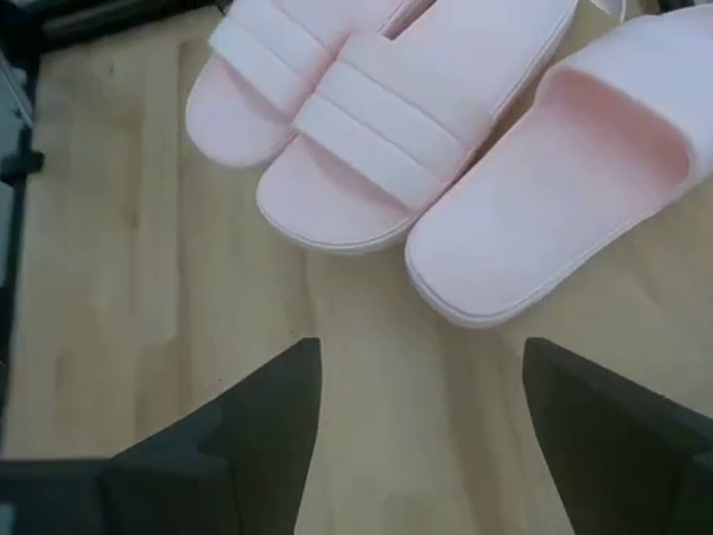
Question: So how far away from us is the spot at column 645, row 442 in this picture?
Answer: 6.3 cm.

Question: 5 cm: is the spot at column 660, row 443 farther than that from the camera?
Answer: Yes.

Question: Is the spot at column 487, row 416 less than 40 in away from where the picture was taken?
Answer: Yes.

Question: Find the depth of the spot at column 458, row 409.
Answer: 40.0 cm.

